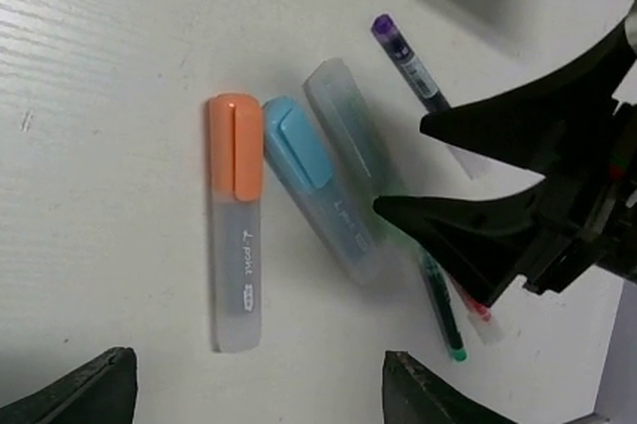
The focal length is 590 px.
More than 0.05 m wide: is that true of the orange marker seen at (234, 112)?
No
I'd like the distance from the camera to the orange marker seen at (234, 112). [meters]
About 0.246 m
